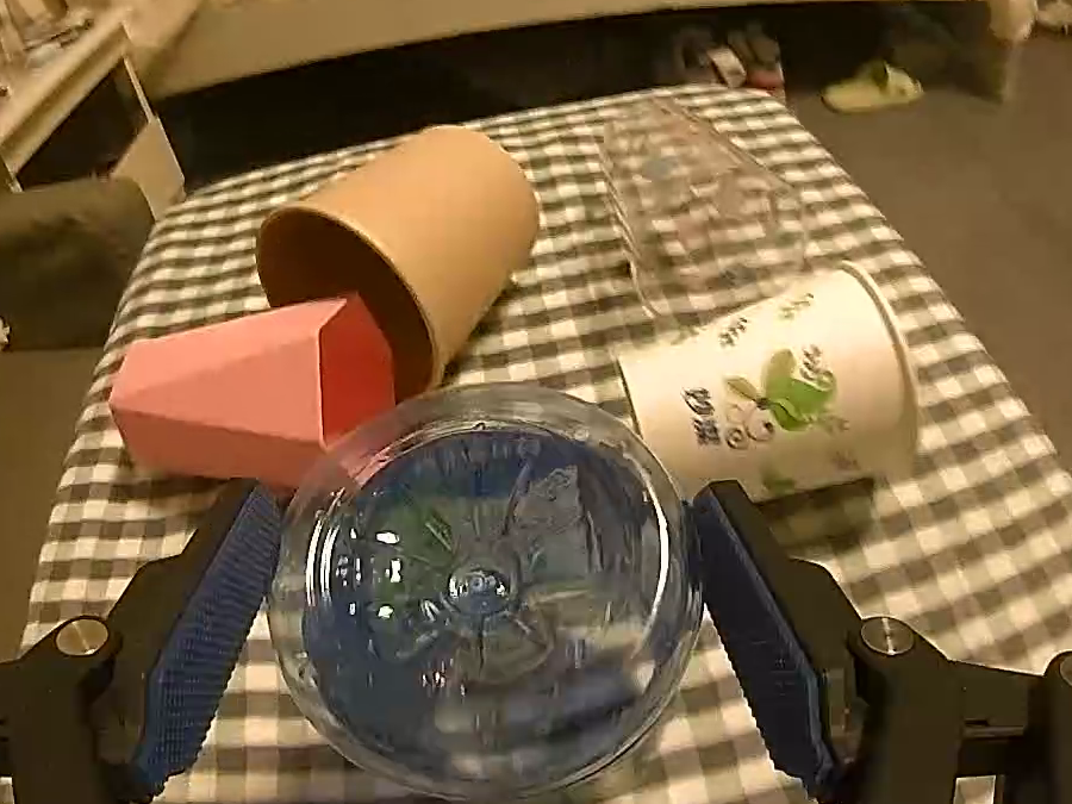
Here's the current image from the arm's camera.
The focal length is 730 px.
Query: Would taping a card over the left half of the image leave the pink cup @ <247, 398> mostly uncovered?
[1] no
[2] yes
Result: 1
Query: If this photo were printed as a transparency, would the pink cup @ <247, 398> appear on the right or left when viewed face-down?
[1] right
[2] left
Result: 1
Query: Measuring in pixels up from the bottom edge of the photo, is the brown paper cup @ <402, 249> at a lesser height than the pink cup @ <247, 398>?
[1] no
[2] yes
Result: 1
